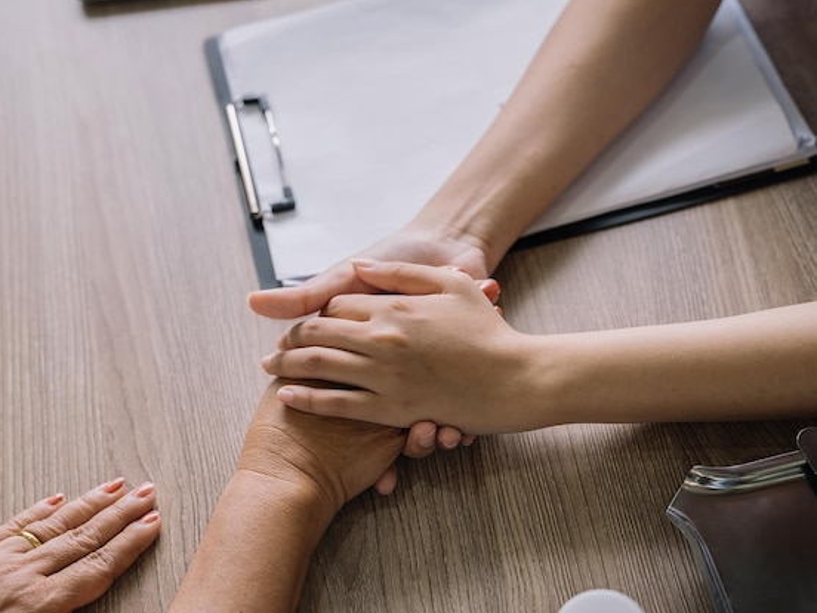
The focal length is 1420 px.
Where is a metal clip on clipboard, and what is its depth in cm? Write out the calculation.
Position in the image: (246, 163)
Edges: (243, 96), (270, 212)
Size in pixels = sqrt((270 - 243)^2 + (212 - 96)^2) = 119 px
Real size: about 8.5 cm
Distance from the camera = focal length * real size / size in pixels = 1420 * 8.5 / 119 = 101.4 cm
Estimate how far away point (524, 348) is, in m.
0.886
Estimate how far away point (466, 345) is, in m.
0.885
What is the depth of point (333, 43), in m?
1.092
